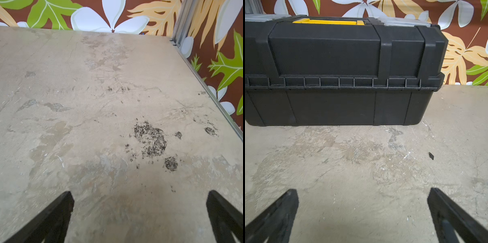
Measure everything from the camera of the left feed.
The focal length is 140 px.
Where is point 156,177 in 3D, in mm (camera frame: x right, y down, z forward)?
(45, 65, 169)

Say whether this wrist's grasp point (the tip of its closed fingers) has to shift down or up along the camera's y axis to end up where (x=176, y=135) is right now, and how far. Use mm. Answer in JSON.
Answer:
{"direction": "up", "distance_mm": 29}

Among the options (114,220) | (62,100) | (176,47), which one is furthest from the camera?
(176,47)

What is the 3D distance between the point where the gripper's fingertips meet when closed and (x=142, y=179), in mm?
75

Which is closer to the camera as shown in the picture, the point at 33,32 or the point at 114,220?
the point at 114,220

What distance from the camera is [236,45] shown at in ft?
0.887

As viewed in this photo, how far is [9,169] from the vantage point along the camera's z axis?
0.559 ft

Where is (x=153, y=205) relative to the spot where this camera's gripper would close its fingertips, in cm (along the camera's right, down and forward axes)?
(2.4, 3.7, 5.6)

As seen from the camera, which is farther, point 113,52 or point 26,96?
point 113,52

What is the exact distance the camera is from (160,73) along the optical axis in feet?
0.997

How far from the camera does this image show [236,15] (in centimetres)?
26.5

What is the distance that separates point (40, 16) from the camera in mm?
392

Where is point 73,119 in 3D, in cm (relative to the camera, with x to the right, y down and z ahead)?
(-6.9, -0.2, 21.4)

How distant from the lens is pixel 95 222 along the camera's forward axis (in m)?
0.142

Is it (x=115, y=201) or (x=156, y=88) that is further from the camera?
(x=156, y=88)

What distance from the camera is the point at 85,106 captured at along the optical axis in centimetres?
23.1

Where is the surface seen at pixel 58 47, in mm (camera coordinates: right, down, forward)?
(-140, -157, 332)

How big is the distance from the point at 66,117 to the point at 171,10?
0.445 metres

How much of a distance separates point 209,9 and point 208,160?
38.1cm

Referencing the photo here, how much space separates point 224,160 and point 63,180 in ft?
0.717

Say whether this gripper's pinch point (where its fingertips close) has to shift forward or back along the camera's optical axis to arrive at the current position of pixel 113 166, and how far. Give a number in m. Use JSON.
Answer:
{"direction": "forward", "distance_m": 0.081}

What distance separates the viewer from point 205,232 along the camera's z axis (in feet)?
0.448

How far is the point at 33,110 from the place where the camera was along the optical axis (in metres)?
0.221

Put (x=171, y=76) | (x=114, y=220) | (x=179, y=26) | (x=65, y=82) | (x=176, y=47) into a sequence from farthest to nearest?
(x=179, y=26), (x=176, y=47), (x=171, y=76), (x=65, y=82), (x=114, y=220)

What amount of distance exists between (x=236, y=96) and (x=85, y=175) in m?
0.342

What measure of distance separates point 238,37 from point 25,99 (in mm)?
425

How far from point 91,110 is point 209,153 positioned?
19.2 centimetres
